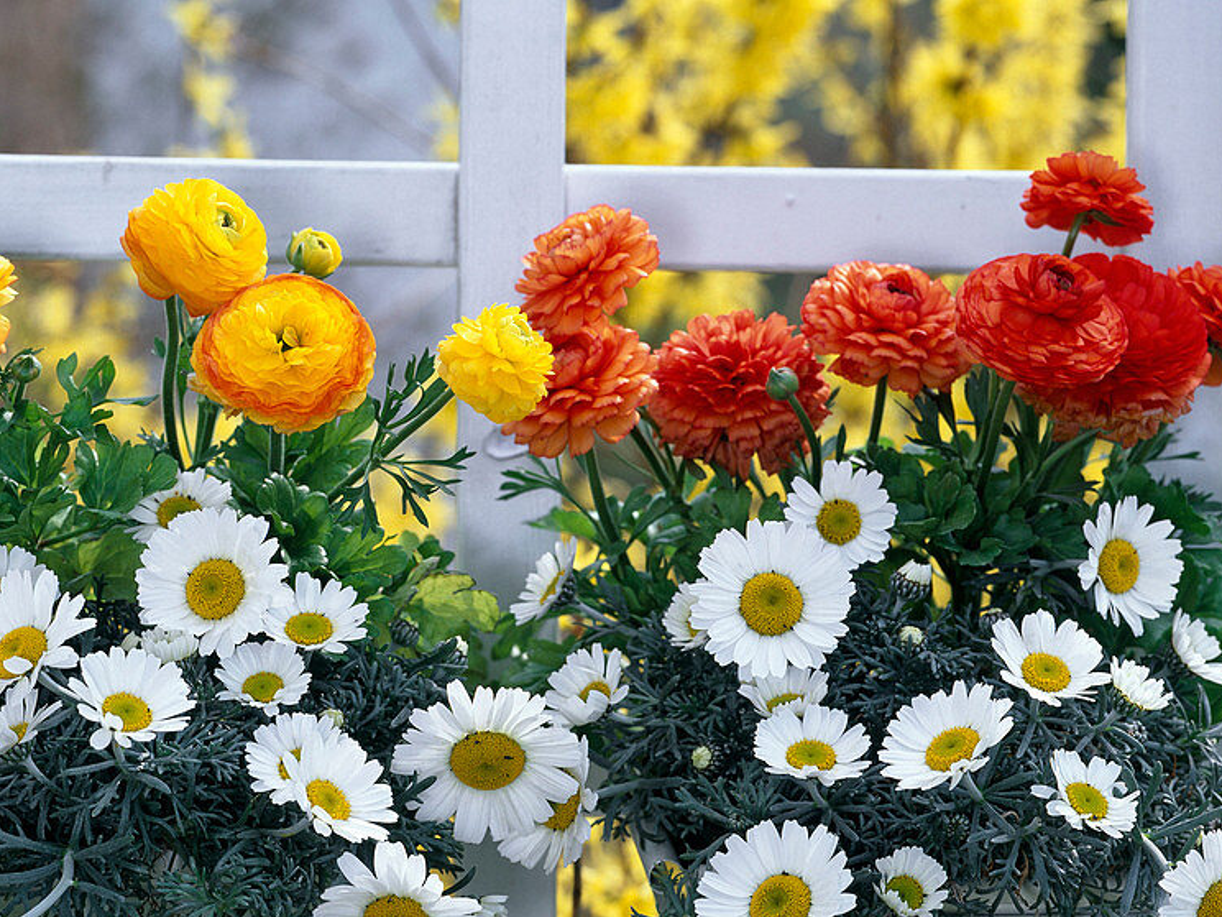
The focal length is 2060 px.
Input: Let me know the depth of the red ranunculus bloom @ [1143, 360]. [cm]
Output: 64.5
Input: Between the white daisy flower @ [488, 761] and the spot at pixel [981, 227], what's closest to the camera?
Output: white daisy flower @ [488, 761]
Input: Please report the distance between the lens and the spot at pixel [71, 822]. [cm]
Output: 62.4
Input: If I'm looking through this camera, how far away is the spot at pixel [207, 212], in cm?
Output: 63.5
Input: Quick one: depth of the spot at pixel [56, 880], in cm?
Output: 62.0
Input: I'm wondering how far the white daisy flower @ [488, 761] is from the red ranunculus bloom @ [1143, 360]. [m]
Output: 0.240
